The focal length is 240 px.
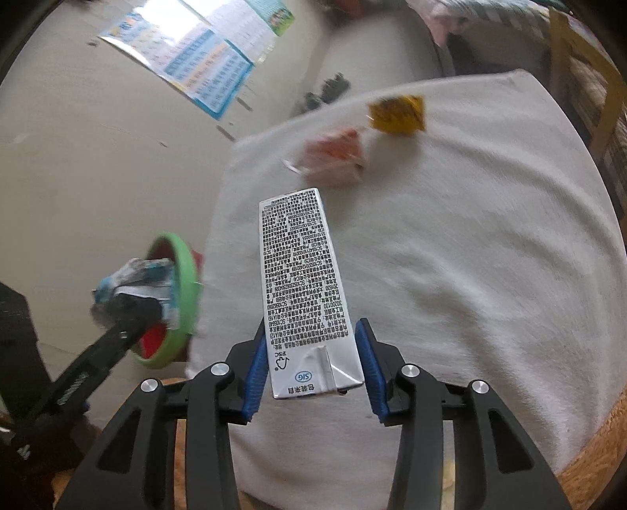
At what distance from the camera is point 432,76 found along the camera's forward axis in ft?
2.56

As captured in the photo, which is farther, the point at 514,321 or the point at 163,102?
the point at 163,102

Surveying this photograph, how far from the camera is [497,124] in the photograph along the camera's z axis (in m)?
0.18

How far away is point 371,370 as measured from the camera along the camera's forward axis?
81 millimetres

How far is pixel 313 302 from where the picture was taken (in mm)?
102

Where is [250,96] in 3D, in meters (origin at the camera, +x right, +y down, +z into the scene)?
(-0.256, -0.647, 0.812)

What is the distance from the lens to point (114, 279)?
0.13m

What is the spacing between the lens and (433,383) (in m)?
0.07

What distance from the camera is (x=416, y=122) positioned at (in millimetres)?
219

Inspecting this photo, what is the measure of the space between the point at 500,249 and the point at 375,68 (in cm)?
130.6

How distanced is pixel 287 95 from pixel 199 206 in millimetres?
756

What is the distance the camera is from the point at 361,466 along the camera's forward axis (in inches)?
6.01

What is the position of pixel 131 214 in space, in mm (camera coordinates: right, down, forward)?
(-466, -109, 487)

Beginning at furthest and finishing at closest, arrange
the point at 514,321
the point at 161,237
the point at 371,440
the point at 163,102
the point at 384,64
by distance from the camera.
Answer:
the point at 384,64, the point at 163,102, the point at 161,237, the point at 371,440, the point at 514,321

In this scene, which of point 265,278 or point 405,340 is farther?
point 405,340

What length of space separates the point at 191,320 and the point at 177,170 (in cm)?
49.5

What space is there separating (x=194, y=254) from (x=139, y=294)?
0.25 metres
